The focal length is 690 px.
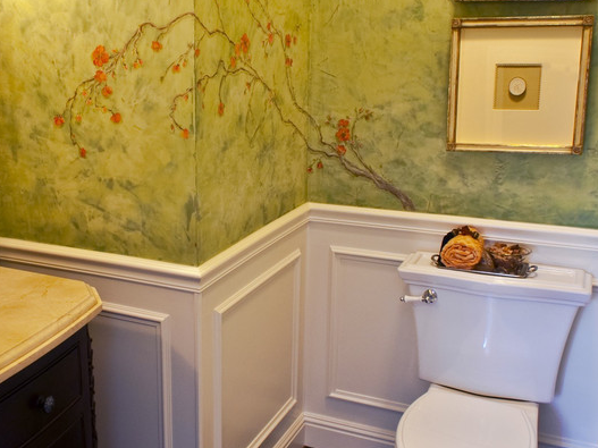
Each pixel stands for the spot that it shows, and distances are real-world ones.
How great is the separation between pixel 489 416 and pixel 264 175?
0.89 meters

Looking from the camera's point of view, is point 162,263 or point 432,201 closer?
point 162,263

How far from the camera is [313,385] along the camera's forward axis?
2530 mm

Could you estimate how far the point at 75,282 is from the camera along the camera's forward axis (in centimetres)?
156

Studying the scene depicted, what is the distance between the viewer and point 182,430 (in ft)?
6.10

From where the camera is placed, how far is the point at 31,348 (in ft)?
4.12

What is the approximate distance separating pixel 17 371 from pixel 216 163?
0.76 metres

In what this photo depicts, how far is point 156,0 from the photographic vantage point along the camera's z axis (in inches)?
62.9

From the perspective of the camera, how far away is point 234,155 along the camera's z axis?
186cm

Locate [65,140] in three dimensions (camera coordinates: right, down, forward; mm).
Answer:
(-623, -223, 1781)

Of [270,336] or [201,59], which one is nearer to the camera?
[201,59]

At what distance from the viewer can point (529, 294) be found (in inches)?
78.6

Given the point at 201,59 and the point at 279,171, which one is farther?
the point at 279,171

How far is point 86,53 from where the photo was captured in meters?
1.69

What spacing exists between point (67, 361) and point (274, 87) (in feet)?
3.41

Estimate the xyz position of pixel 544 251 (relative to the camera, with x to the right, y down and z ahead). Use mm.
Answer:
(715, 77, 2168)

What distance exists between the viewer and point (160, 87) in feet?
5.40

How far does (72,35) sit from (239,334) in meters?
0.95

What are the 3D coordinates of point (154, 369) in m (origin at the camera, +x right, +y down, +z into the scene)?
(-0.39, 0.39, 1.84)

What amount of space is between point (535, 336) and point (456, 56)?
0.83 m

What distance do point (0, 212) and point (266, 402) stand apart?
1011mm
